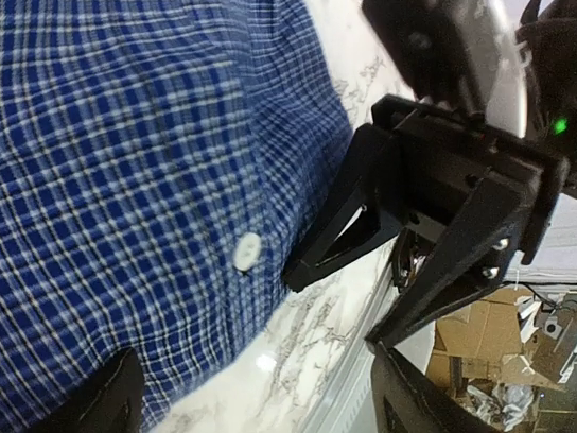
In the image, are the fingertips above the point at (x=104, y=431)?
yes

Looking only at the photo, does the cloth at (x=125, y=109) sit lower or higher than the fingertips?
higher

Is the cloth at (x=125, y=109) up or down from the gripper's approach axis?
up

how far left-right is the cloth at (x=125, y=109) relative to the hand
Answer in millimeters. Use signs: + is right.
-40

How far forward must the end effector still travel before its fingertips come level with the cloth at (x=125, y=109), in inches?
1.6

